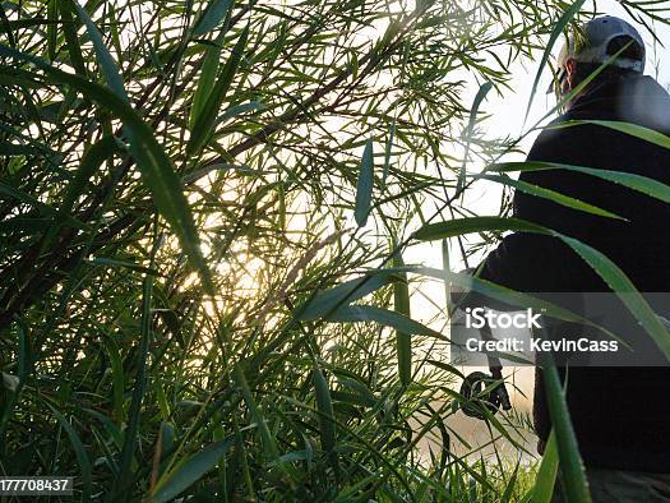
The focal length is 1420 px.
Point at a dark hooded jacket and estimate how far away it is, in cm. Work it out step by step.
Position in the image: (645, 257)
Endpoints: (599, 84), (652, 471)
Size in the image = √((652 − 599)² + (471 − 84)²) = 391 px
Real size ≈ 77.4 cm
Distance from the camera = focal length × real size ÷ size in the image = 1420 × 77.4 ÷ 391 = 281.1 cm
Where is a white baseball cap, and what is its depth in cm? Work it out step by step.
Position in the image: (600, 46)
Endpoints: (557, 58), (642, 38)
Size in the image = √((642 − 557)² + (58 − 38)²) = 87 px
Real size ≈ 19.3 cm
Distance from the camera = focal length × real size ÷ size in the image = 1420 × 19.3 ÷ 87 = 315.0 cm
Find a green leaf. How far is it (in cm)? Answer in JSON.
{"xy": [613, 284], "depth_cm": 156.5}
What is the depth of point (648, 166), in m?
2.881
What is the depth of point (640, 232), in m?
2.797
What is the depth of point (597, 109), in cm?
305.2
